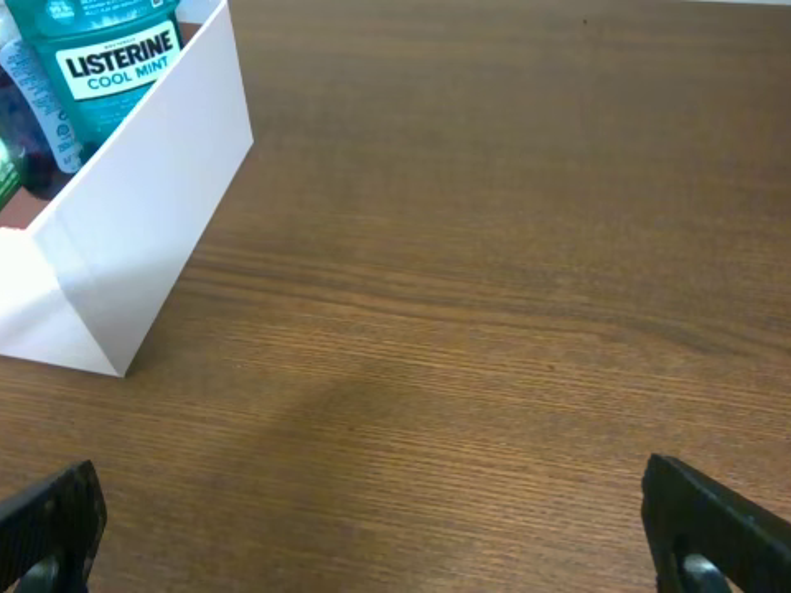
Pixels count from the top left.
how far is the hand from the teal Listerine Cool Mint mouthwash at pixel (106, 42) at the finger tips ~0.249m
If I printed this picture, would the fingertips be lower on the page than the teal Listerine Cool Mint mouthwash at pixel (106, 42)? yes
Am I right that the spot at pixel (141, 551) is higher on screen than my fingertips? no
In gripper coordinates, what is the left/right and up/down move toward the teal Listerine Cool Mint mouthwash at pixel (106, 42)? left: 0.121m and up: 0.076m
